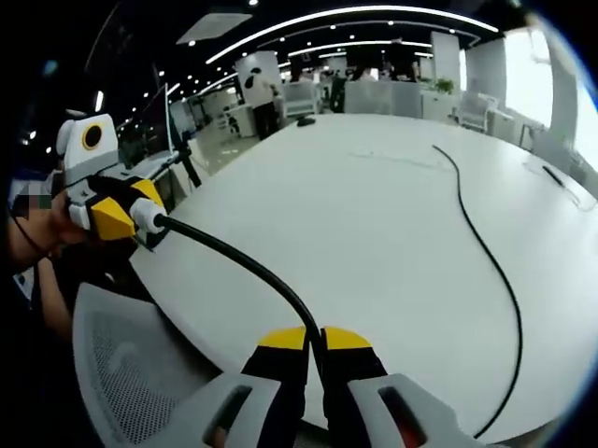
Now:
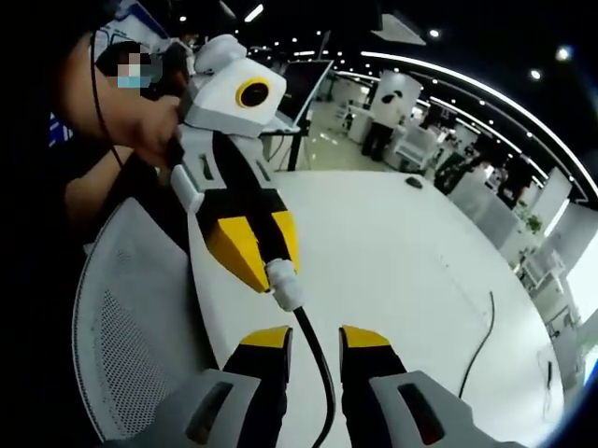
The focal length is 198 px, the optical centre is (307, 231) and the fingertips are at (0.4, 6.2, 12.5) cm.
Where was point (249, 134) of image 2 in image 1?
[110, 163]
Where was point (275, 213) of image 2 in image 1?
[134, 184]
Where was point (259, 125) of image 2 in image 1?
[112, 152]
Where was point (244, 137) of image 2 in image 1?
[107, 168]
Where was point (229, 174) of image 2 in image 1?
[98, 187]
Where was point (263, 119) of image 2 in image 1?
[111, 146]
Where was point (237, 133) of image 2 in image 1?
[102, 168]
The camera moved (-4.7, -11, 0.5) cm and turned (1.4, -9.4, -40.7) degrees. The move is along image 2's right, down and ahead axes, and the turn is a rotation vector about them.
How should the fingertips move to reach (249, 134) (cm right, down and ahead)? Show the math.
In image 1: (110, 163)
Lens distortion: too large to triangulate
Depth by eye ≈ 15.0 cm
Right of the camera ≈ -4.9 cm
Down from the camera ≈ -8.3 cm
From the fingertips = (right, down, depth) - fingertips = (-4.9, -8.3, 15.0) - (0.4, 6.2, 12.5) = (-5.3, -14.5, 2.5) cm
If I closed now, would that point be between the fingertips? no
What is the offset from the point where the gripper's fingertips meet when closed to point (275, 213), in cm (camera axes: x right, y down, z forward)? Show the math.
In image 1: (134, 184)
Lens distortion: too large to triangulate
Depth by eye ≈ 13.3 cm
Right of the camera = (x - centre x) × depth / focal length = (275 - 307) × 13.3 / 198 = -2.1 cm
Down from the camera = (y - centre y) × depth / focal length = (213 - 231) × 13.3 / 198 = -1.2 cm
From the fingertips = (right, down, depth) - fingertips = (-2.1, -1.2, 13.3) - (0.4, 6.2, 12.5) = (-2.5, -7.4, 0.8) cm
If I closed now, would that point be between the fingertips? no
